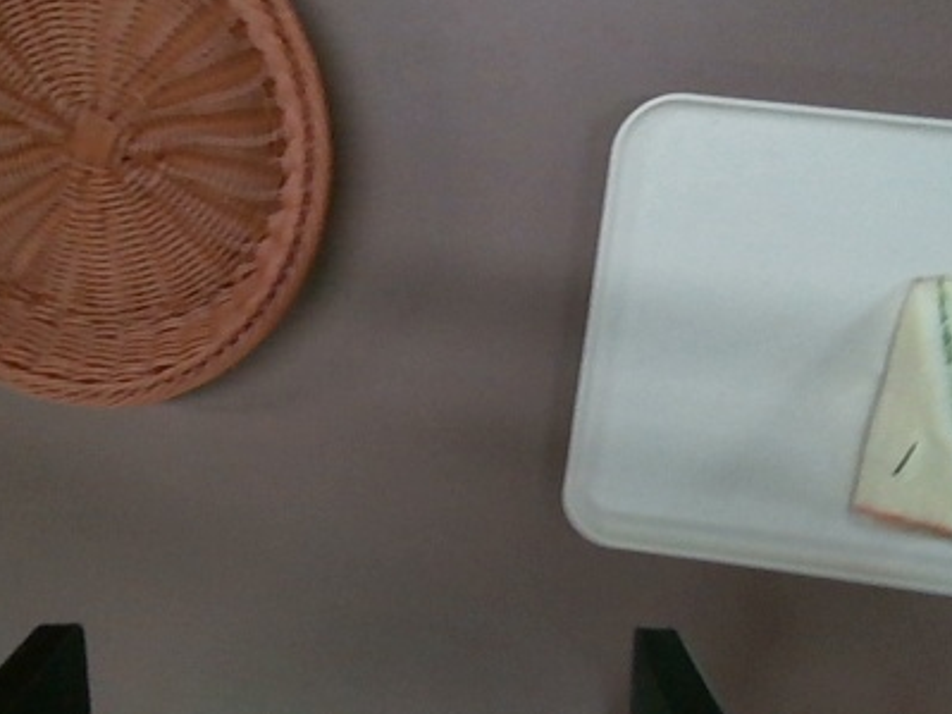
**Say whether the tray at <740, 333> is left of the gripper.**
No.

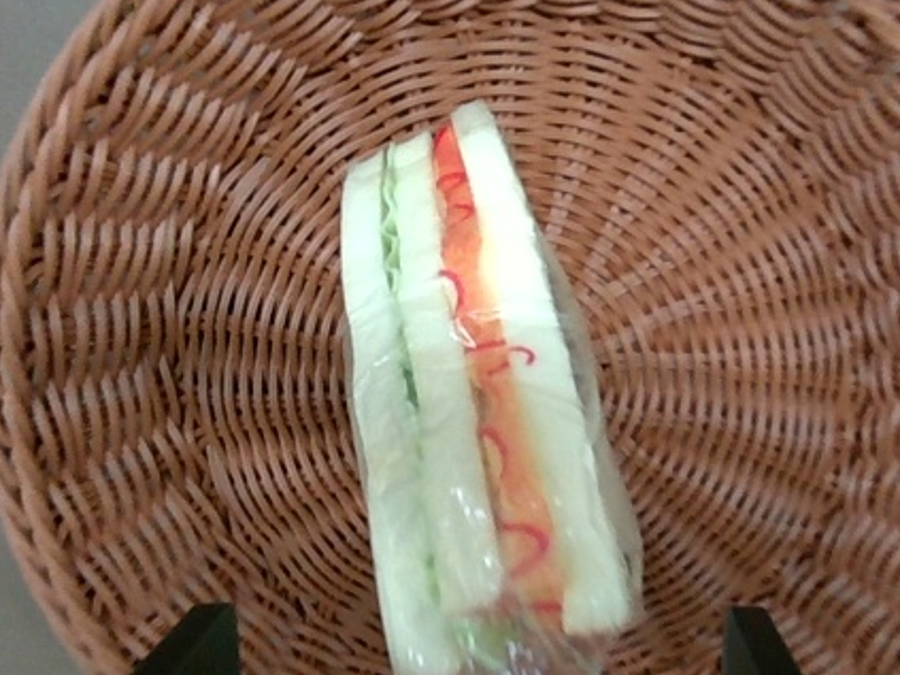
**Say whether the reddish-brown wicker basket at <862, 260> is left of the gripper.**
No.

